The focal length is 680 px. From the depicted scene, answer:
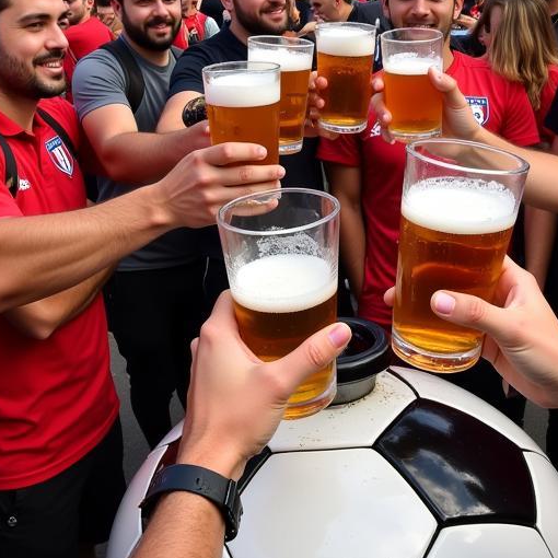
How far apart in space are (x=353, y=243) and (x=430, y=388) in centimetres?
98

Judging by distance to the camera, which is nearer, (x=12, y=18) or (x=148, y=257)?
(x=12, y=18)

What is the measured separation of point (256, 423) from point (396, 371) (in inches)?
43.3

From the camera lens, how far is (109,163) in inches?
110

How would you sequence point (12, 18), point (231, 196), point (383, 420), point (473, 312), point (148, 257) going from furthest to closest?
1. point (148, 257)
2. point (12, 18)
3. point (383, 420)
4. point (231, 196)
5. point (473, 312)

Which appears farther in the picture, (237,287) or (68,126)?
(68,126)

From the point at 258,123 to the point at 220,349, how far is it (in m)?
0.60

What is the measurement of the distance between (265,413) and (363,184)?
1.90 metres

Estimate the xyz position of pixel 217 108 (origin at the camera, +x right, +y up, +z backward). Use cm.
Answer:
(-15, 42, -166)

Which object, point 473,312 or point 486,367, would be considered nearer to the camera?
point 473,312

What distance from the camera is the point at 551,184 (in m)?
2.12

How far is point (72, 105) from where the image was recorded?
129 inches

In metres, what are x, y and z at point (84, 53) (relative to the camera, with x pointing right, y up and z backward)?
(-1.81, 2.14, -6.41)

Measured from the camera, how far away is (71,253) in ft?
5.73

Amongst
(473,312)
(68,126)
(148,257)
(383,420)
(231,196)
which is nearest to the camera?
(473,312)

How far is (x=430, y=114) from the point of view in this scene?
1.87 meters

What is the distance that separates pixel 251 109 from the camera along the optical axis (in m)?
1.62

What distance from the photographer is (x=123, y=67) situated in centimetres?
344

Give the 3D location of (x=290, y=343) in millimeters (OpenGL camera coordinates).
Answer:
(27, -122, -1370)

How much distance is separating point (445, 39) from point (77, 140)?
167cm

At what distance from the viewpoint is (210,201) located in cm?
168

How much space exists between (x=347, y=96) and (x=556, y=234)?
1.86m

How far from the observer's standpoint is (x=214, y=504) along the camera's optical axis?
1190mm
